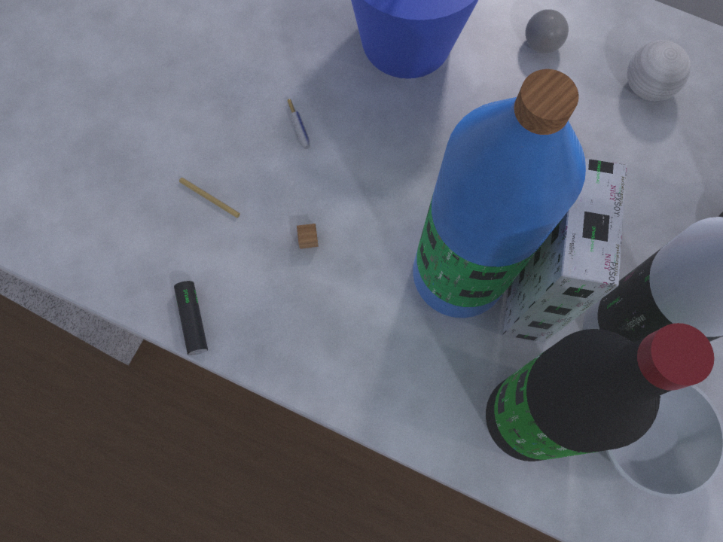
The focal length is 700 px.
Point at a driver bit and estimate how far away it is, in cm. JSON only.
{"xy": [209, 197], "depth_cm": 67.3}
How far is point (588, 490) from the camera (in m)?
0.603
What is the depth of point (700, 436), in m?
0.601
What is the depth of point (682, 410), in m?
0.611
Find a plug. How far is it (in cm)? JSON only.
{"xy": [299, 126], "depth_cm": 69.1}
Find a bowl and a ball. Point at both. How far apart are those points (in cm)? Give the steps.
Bowl: pixel (675, 447), depth ~ 61.1 cm
Ball: pixel (658, 70), depth ~ 66.9 cm
Gap across the image ~ 34.5 cm
Depth gap = 66.9 - 61.1 = 5.8 cm
Total distance = sqrt(gap across the image**2 + depth gap**2) = sqrt(34.5**2 + 5.8**2) = 35.0 cm
